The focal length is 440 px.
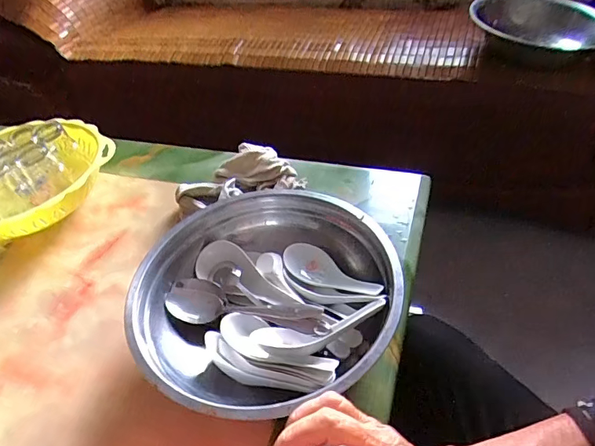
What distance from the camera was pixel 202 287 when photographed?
1.592 ft

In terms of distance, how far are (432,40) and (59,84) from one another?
104.8cm

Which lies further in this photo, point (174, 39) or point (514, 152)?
point (174, 39)

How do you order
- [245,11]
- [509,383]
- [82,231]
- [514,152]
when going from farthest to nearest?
[245,11], [514,152], [82,231], [509,383]

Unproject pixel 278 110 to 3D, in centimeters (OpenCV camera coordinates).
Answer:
(-5.2, -30.2, 119.3)

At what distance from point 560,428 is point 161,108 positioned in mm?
1255

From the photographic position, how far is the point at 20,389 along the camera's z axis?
0.45m

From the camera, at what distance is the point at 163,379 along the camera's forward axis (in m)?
0.37

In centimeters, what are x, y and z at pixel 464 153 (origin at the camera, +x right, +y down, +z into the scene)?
(40.0, -16.6, 106.4)

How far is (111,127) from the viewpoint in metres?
1.44

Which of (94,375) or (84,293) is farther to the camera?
(84,293)

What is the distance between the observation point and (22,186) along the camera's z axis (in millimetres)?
586

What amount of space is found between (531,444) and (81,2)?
1.49 m

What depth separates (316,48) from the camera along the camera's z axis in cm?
106.8

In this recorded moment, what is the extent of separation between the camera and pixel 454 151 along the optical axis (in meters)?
1.07

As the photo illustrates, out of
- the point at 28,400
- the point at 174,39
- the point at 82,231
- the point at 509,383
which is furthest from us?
the point at 174,39

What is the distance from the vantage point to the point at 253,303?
477mm

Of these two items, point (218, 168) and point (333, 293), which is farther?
point (218, 168)

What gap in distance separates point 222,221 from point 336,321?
184mm

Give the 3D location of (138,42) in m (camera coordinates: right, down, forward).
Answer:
(-0.425, -0.481, 1.187)

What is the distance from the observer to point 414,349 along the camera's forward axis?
0.52 m

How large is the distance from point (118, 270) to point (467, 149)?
836mm

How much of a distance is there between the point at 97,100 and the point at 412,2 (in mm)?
937
